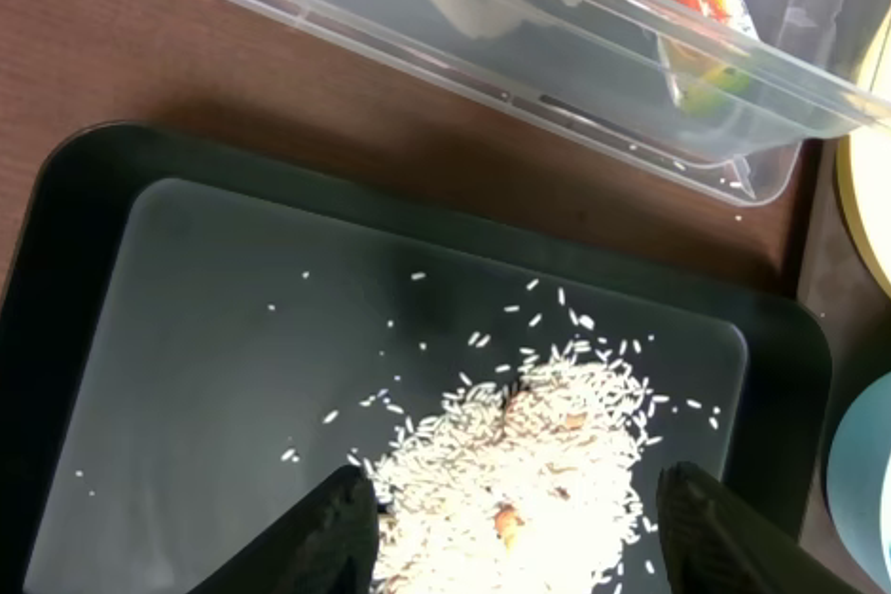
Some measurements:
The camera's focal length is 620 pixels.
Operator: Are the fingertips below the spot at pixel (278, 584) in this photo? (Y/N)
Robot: N
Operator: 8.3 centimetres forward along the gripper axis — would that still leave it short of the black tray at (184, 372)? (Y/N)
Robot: Y
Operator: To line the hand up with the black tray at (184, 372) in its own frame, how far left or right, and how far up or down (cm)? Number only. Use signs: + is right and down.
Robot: (-11.6, 5.4)
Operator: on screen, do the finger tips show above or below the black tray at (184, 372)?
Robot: below
